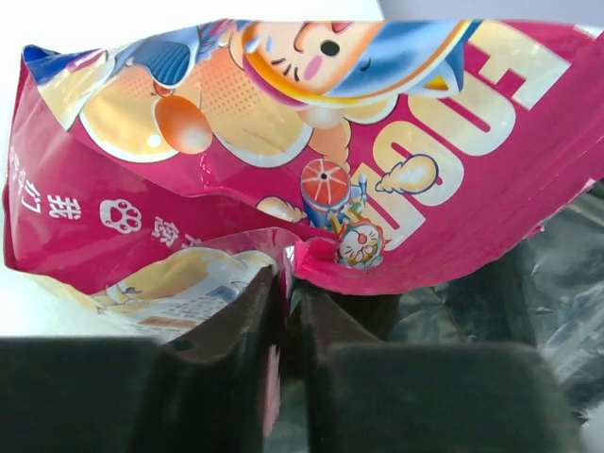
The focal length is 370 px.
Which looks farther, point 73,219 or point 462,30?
point 73,219

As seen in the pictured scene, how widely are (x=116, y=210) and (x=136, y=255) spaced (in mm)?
21

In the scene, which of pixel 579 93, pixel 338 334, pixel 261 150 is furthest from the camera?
pixel 261 150

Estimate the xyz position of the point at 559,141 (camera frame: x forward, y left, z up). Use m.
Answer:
(0.109, -0.076, 0.027)

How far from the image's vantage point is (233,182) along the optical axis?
0.14 meters

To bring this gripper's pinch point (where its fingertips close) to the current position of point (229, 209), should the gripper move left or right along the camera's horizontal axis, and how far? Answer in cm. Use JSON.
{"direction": "left", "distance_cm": 2.3}

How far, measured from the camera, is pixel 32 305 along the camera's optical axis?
277 millimetres

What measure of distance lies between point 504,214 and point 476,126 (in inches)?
1.22

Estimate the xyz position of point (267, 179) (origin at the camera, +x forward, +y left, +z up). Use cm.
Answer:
(13.7, 1.4, 1.9)

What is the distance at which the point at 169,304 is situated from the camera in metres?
0.16

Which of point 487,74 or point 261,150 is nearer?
point 487,74

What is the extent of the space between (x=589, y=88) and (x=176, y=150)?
0.432ft

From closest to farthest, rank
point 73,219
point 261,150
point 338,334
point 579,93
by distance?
point 338,334, point 579,93, point 261,150, point 73,219

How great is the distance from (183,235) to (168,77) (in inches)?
2.34

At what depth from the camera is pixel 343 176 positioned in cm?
13.3

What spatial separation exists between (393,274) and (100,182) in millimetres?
118

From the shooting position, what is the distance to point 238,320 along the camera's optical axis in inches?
3.65

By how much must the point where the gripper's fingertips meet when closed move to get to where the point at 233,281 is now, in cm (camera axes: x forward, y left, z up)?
(0.2, 2.3, -0.2)

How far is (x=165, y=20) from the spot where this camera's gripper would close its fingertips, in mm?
342

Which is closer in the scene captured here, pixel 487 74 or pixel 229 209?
pixel 487 74

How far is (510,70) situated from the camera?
0.11 metres

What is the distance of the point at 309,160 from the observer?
0.13m

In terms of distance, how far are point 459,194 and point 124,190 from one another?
0.13 m

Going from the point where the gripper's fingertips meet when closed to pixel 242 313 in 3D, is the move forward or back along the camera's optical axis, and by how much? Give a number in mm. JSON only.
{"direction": "back", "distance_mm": 52}

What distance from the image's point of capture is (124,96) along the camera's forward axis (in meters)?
0.13

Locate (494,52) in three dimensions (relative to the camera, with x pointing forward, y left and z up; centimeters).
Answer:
(11.0, -5.7, 5.4)

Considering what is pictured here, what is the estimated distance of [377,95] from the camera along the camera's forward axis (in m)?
0.12
